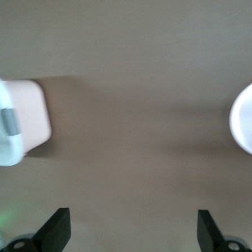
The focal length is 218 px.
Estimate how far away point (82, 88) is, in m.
0.608
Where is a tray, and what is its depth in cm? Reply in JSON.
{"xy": [24, 120], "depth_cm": 56.3}
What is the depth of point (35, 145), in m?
0.610
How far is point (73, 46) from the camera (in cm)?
57.9
